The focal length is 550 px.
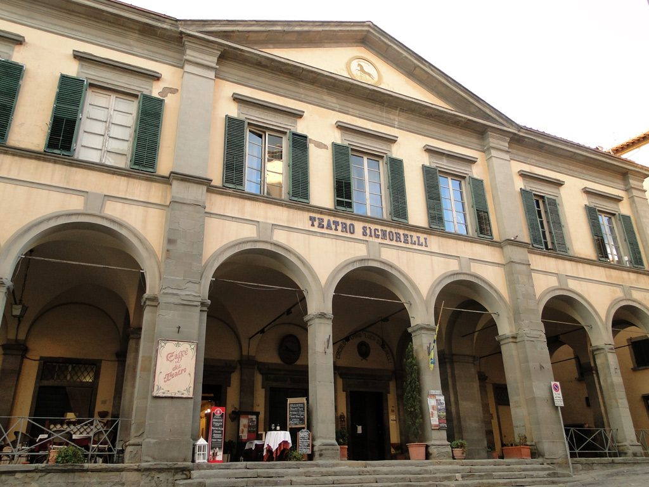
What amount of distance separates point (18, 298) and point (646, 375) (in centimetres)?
1942

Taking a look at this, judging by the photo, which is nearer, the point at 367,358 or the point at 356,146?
the point at 356,146

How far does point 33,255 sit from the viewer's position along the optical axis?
12.7 meters

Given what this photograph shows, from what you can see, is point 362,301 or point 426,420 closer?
point 426,420

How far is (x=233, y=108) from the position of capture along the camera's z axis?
43.7ft

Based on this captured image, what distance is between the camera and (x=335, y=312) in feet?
56.4

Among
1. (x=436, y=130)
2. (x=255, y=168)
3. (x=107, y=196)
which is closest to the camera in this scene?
(x=107, y=196)

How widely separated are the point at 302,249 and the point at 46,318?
7285 mm

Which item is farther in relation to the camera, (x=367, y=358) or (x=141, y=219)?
(x=367, y=358)

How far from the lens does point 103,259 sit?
1265 centimetres

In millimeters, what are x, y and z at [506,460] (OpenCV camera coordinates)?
(4118, 4909, 12531)

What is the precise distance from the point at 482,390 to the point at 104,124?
15598 millimetres

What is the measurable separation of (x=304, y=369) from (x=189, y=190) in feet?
25.3

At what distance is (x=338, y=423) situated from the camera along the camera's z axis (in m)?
16.9

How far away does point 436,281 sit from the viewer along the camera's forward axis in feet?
45.9

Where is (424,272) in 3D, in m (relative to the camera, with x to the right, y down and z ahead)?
(2.52, 0.75, 13.97)

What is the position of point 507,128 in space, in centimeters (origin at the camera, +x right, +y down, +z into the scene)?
(567, -355, 1706)

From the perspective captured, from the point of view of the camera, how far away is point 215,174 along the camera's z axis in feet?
40.7

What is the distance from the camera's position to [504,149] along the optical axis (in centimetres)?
1692

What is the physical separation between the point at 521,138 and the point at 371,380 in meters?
9.12

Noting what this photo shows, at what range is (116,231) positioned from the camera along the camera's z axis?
1088 centimetres

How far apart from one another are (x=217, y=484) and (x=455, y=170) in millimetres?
10812

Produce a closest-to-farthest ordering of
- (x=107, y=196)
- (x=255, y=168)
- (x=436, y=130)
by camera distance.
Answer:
(x=107, y=196) → (x=255, y=168) → (x=436, y=130)
